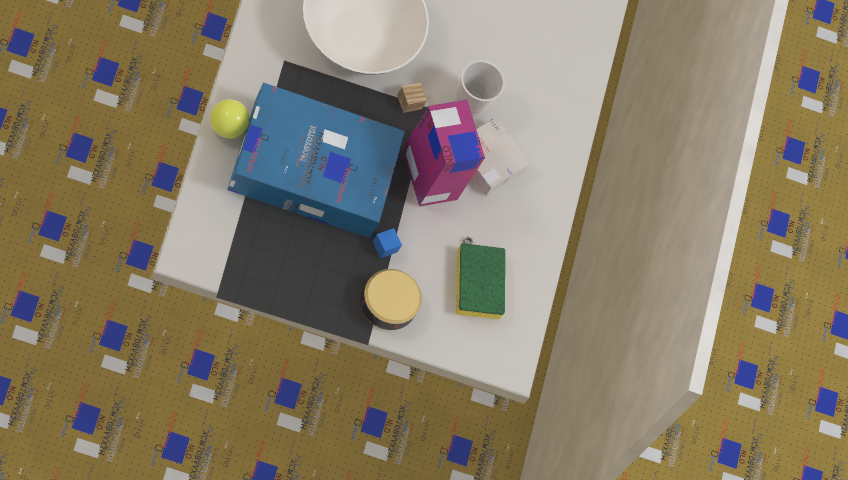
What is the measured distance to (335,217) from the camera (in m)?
4.016

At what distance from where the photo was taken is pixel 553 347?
491.7cm

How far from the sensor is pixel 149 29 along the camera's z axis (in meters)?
4.964

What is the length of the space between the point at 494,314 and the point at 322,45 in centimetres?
48.3

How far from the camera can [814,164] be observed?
17.071ft

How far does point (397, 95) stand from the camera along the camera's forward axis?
4151mm

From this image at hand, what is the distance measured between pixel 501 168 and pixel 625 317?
1.390 ft

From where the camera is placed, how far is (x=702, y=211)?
4120mm

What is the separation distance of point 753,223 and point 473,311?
123.0 cm

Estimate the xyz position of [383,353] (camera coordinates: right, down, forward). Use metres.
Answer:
(-0.059, 0.164, 4.005)

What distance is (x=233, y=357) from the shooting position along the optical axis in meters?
4.765

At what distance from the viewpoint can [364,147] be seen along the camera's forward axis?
4.035m

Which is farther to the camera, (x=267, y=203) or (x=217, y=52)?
(x=217, y=52)

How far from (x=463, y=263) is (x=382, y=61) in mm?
343

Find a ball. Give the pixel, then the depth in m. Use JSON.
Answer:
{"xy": [229, 118], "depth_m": 4.008}

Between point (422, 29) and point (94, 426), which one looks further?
point (94, 426)

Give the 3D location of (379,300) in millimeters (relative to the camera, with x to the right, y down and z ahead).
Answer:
(-64, 87, 3978)

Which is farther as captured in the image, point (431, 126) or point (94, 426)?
point (94, 426)

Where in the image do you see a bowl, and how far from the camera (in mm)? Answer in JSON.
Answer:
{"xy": [367, 32], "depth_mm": 4175}
